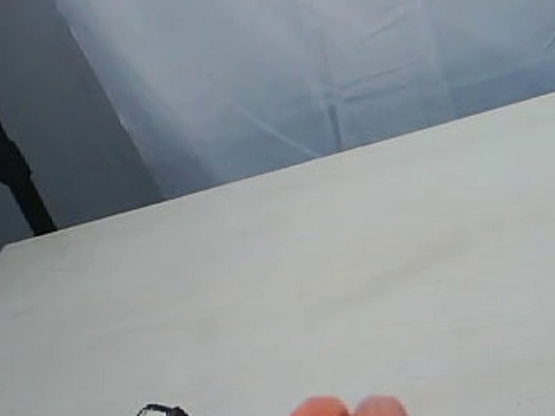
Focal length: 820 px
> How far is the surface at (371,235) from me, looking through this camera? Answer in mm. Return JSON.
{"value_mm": 563}
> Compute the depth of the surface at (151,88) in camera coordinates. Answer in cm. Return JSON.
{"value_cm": 78.9}
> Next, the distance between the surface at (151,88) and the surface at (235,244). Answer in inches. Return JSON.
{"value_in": 9.1}
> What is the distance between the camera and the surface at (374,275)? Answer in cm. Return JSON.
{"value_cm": 51.8}
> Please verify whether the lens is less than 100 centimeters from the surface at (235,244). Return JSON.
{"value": true}
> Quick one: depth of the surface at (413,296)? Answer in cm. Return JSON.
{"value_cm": 48.3}
